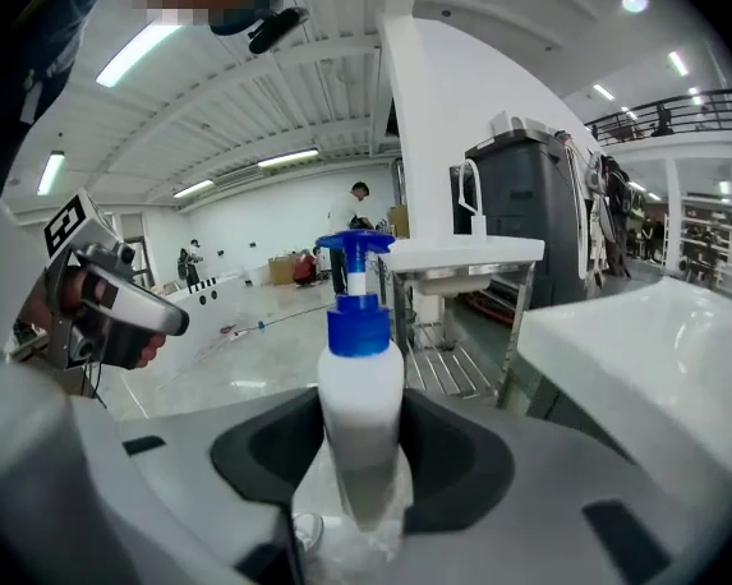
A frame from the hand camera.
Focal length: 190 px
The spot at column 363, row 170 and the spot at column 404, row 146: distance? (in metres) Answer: 3.71
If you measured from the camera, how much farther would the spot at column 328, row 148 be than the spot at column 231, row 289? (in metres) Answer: 1.20
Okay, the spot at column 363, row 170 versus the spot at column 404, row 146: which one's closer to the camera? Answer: spot at column 404, row 146
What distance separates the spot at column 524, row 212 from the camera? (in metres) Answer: 0.76
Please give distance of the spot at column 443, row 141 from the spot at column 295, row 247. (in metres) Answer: 4.39
